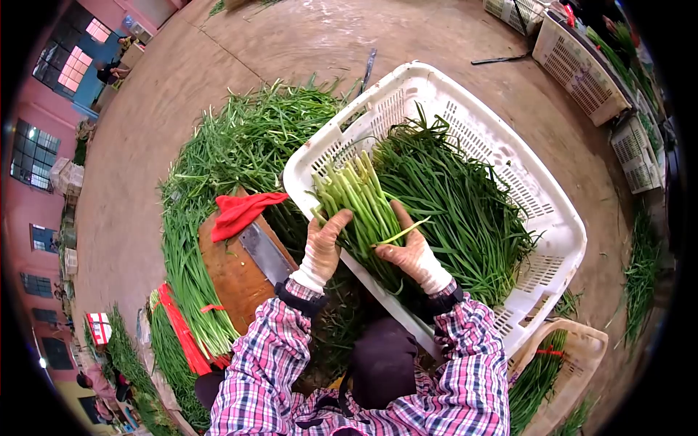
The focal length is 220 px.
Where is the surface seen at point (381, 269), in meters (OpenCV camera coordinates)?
(0.067, 0.112, 0.373)

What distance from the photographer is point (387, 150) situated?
59.7 cm

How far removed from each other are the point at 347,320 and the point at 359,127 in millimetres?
612

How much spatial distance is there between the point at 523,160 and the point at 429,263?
1.127 ft

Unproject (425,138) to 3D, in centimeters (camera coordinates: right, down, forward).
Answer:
(25.7, -20.9, 64.5)

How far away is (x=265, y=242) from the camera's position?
20.41 inches

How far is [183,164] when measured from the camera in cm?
99.8

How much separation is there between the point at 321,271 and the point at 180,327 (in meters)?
0.65

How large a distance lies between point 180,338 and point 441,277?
829 mm

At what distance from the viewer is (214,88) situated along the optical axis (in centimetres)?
113.8

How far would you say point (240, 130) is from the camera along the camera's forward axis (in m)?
0.66

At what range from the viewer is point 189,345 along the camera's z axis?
1.643 ft

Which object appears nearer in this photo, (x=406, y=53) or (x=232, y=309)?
(x=232, y=309)

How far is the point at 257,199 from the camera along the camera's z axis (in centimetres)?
53.9

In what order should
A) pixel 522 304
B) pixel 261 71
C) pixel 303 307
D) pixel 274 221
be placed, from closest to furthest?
pixel 303 307, pixel 522 304, pixel 274 221, pixel 261 71

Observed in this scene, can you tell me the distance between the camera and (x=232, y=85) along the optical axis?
3.548 ft

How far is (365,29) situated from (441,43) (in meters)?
0.43

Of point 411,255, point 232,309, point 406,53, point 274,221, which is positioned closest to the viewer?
point 411,255

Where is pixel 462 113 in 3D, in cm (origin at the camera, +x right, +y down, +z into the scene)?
(30.3, -23.3, 47.3)

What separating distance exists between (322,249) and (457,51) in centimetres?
116.0

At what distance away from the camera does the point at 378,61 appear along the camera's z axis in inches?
35.12

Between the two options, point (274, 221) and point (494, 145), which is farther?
point (274, 221)
